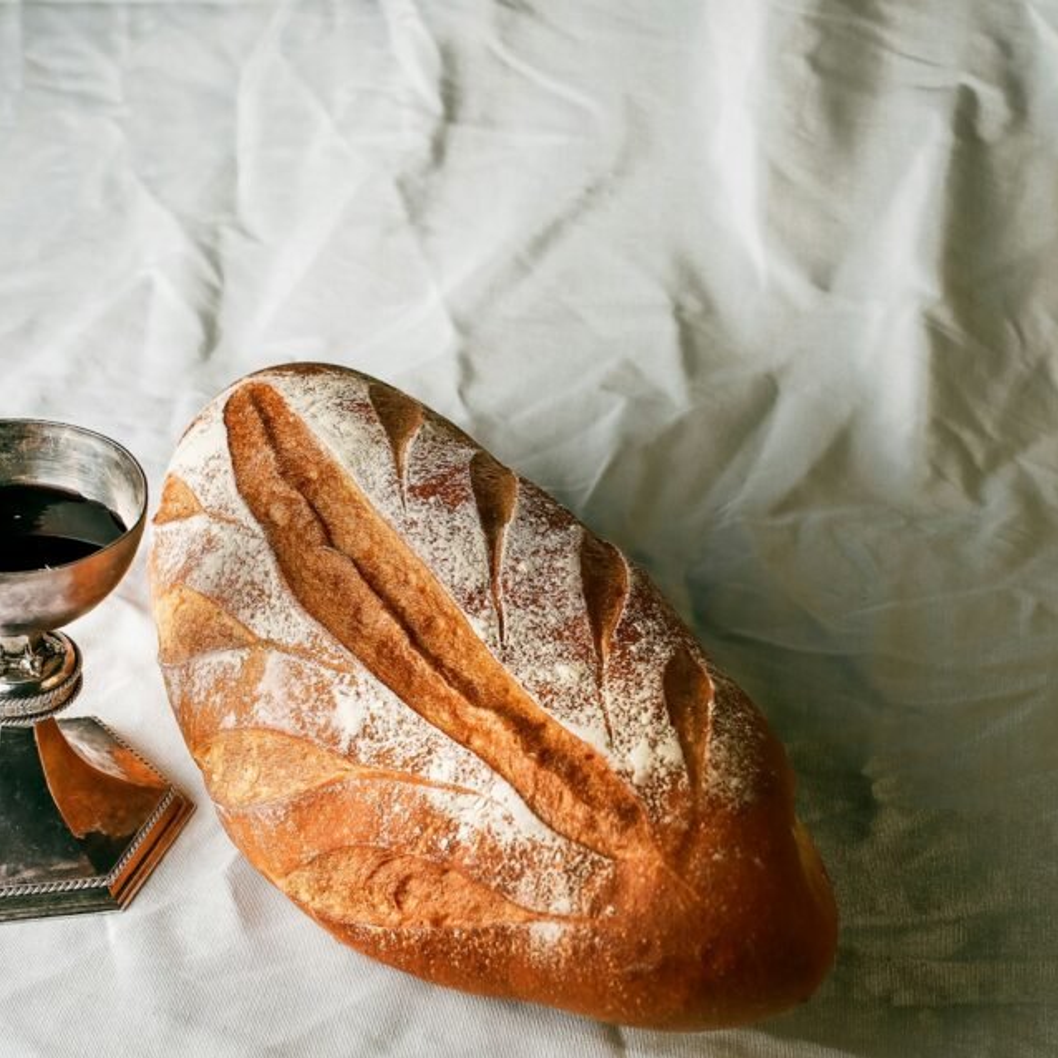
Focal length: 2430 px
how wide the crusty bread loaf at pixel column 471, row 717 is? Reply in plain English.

Side to side, the width of the crusty bread loaf at pixel column 471, row 717 is about 6.0 inches.

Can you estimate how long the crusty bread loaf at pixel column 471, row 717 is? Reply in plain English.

In the real world, the longest dimension of the crusty bread loaf at pixel column 471, row 717 is about 10.5 inches.

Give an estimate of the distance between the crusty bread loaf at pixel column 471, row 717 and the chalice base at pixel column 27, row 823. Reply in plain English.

The actual distance between the crusty bread loaf at pixel column 471, row 717 and the chalice base at pixel column 27, row 823 is close to 6.4 inches.

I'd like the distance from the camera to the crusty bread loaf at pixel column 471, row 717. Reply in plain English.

Measured from the camera, the crusty bread loaf at pixel column 471, row 717 is 30.9 inches away.

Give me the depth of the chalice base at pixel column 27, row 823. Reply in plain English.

Relative to the camera, the chalice base at pixel column 27, row 823 sits at a depth of 32.5 inches.

